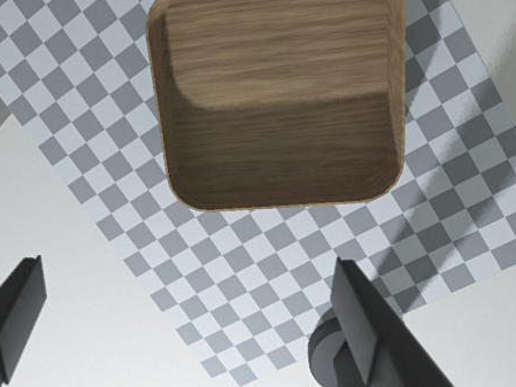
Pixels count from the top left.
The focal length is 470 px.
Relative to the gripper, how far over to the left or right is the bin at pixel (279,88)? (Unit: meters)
right: 0.080 meters
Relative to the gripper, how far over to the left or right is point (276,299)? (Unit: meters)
right: 0.088 meters
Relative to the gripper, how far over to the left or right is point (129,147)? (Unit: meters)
left: 0.062 meters
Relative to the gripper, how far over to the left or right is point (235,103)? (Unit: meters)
right: 0.040 meters
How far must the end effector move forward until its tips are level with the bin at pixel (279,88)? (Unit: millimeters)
about 336 millimeters
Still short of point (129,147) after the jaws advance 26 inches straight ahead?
no
